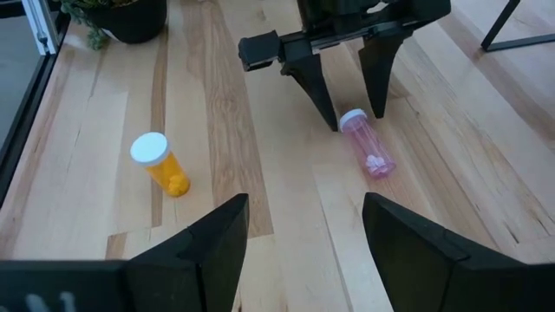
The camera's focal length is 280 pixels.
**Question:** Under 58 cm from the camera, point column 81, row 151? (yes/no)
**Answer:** yes

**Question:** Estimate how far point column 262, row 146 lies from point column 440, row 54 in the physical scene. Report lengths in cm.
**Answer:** Somewhere around 24.5 cm.

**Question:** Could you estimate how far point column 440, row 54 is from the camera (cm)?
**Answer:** 33.4 cm.

